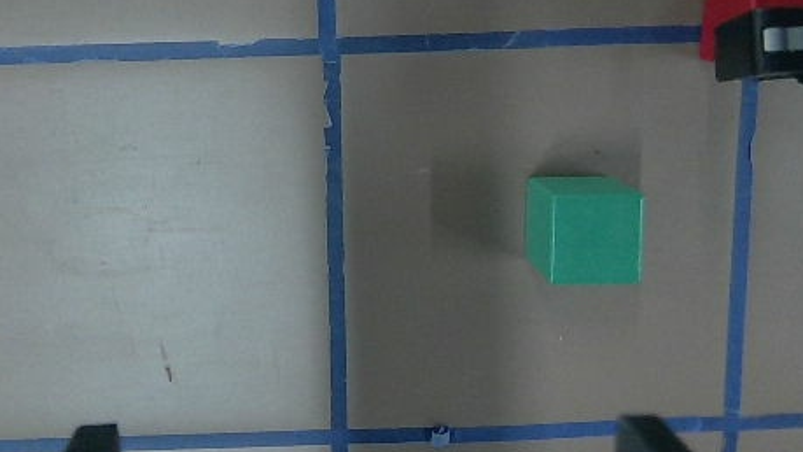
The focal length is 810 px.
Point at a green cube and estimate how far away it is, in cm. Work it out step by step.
Location: (583, 218)
Endpoints: (527, 230), (641, 230)
Apparent size = 641 − 527 = 114 px
Real size ≈ 6.1 cm
Distance = focal length × real size / apparent size = 810 × 6.1 / 114 = 43.3 cm
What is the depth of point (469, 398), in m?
0.495
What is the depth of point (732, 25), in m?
0.358
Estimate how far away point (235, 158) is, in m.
0.471
